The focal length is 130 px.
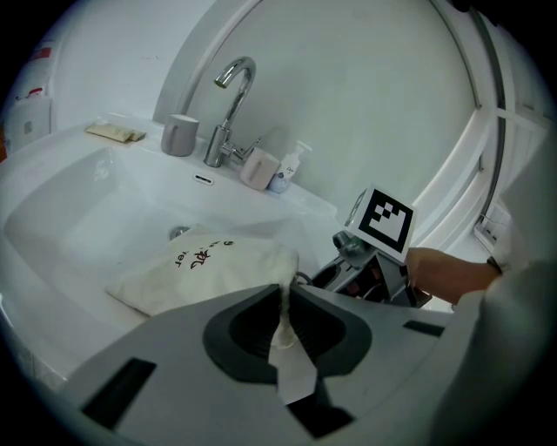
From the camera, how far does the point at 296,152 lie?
0.35 meters

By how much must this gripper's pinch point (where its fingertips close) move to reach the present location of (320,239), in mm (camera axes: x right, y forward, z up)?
(115, 289, -6)

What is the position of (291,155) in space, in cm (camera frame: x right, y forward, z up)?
(3.0, 35.3, 18.8)

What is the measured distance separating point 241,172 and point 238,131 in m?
0.26

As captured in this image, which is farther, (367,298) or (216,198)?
(216,198)

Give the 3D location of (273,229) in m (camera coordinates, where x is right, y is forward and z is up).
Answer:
(-0.025, 0.418, -0.028)

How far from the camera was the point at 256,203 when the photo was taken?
0.37 meters

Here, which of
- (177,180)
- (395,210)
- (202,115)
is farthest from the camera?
(202,115)

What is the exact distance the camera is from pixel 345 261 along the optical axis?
0.470ft

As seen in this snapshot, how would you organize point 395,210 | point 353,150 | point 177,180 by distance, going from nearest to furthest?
point 395,210 < point 177,180 < point 353,150

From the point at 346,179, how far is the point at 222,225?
62.1 centimetres

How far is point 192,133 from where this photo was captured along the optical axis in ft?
0.84

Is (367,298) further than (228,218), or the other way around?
(228,218)

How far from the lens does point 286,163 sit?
35.7 centimetres

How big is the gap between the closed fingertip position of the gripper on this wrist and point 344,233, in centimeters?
10.3

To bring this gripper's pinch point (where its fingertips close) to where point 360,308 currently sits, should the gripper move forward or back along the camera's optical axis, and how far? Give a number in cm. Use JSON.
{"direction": "back", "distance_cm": 5.0}

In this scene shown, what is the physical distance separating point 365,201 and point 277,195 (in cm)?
30.5

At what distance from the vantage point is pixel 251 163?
30.9 cm

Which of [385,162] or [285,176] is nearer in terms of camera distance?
[285,176]

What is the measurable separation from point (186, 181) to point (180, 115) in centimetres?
17.9

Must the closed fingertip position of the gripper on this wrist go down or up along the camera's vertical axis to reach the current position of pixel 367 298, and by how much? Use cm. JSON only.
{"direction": "down", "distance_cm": 2.7}

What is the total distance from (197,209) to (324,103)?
60.7cm

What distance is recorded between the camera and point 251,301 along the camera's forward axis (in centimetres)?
7.3

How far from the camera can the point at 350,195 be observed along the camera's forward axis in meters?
0.69

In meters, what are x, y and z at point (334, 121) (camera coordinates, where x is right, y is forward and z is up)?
(0.226, 0.458, 0.423)

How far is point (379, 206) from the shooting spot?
0.371ft

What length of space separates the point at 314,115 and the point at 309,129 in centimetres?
6.2
